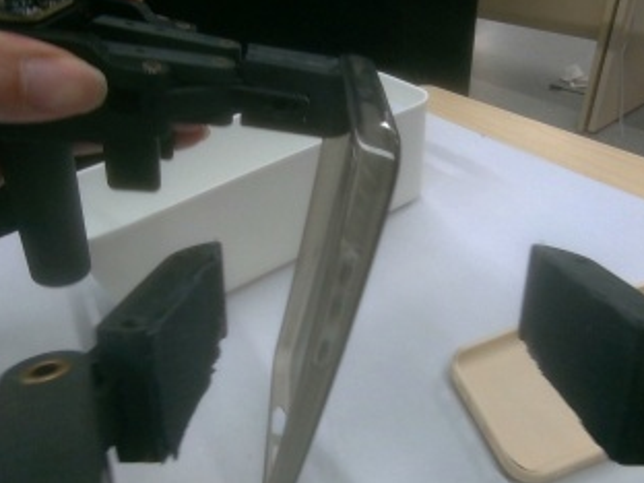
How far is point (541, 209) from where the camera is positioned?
369 mm

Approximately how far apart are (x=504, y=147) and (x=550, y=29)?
153.9 cm

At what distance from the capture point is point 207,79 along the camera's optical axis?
13.7cm

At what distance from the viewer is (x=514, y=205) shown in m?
0.377

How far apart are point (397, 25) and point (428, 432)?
118.7 centimetres

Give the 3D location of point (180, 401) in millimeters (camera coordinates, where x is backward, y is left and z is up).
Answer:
(-75, 23, -27)

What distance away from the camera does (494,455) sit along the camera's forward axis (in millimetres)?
228

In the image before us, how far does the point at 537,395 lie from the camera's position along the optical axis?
0.247 metres

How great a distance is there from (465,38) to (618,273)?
126.6 centimetres

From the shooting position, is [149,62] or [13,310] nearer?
[149,62]

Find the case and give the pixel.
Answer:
(335, 271)

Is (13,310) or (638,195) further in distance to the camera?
(638,195)

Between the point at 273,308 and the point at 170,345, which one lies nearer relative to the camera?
the point at 170,345

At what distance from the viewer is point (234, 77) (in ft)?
0.463

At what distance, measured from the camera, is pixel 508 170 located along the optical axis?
0.419m

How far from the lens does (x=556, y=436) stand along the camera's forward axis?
0.229 meters

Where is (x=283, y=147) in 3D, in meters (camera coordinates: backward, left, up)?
(-0.405, 0.034, 0.084)

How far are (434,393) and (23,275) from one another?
1.191 feet
